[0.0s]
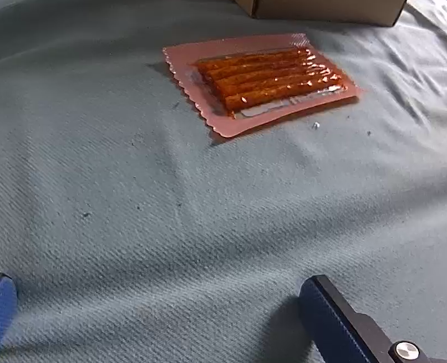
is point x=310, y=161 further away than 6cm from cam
yes

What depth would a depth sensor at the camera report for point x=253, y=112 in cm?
about 16.5cm

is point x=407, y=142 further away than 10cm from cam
yes

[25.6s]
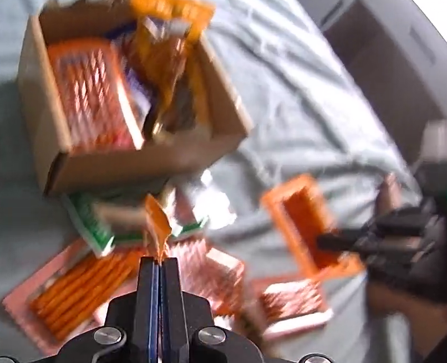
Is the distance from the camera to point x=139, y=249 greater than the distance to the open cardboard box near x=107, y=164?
yes

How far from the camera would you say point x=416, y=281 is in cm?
about 26.7cm

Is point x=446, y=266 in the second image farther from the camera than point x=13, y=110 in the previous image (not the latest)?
yes

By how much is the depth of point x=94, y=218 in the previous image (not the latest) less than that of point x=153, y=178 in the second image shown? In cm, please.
19.4cm

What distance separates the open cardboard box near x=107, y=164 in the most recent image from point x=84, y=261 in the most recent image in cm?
about 7.9cm

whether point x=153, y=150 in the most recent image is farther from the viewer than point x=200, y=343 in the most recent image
yes

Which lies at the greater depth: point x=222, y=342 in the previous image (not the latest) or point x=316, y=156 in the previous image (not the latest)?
point x=316, y=156 in the previous image (not the latest)

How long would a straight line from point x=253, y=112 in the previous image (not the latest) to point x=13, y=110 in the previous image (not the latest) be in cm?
about 11.9cm

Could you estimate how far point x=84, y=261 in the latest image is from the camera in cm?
about 24.6cm

